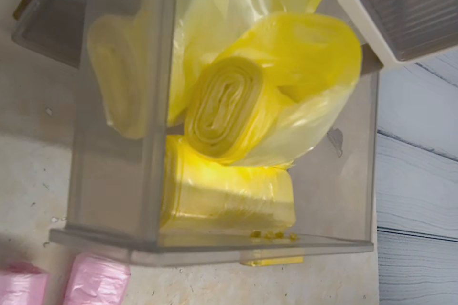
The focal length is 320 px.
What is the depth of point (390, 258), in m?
0.71
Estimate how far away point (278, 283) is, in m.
0.39
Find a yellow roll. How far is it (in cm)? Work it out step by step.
Pixel: (272, 91)
Edges: (218, 56), (332, 122)
Span in pixels = sqrt((332 - 218)^2 + (122 - 56)^2) = 132 px
Real span ≈ 5.5 cm
Distance = focal length * real span / span in pixels = 320 * 5.5 / 132 = 13.3 cm
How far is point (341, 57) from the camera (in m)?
0.13
